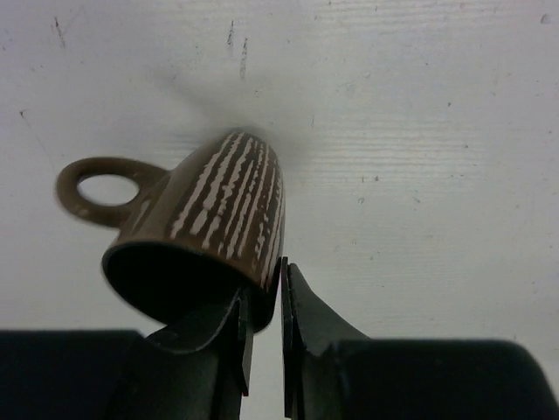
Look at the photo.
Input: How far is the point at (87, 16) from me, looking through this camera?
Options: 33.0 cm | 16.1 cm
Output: 16.1 cm
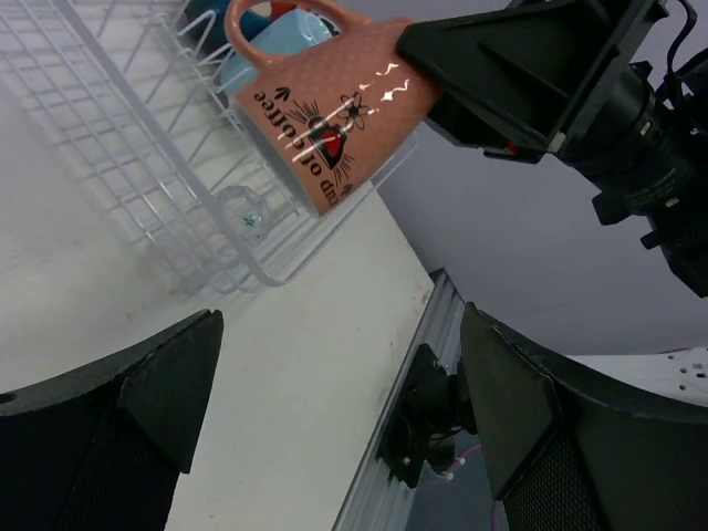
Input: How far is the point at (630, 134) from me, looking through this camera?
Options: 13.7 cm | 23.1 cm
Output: 23.1 cm
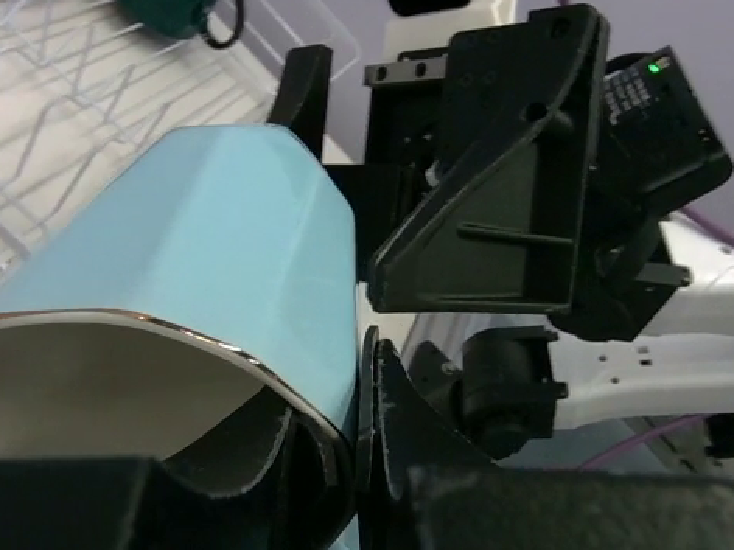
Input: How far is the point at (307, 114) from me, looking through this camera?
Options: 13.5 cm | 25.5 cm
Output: 25.5 cm
